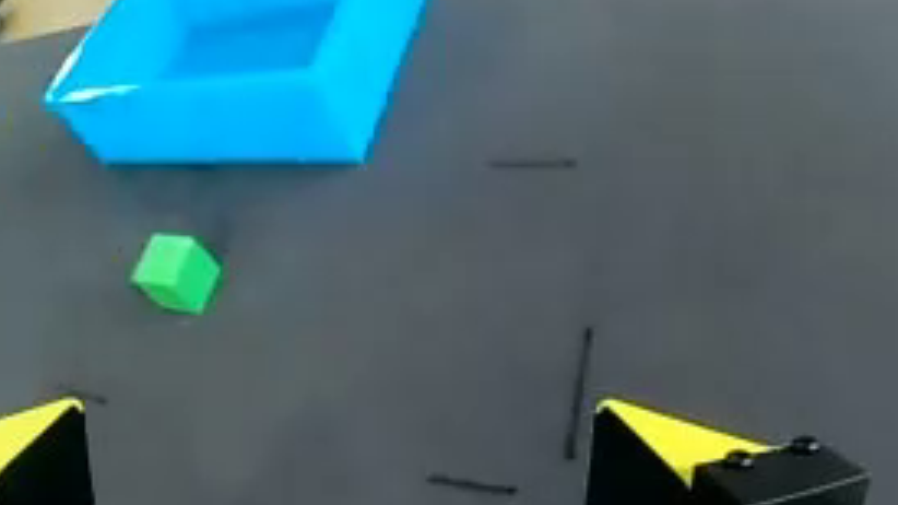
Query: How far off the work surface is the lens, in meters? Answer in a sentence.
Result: The camera is at 0.264 meters.
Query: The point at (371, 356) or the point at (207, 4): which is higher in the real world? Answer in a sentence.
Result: It's the point at (207, 4).
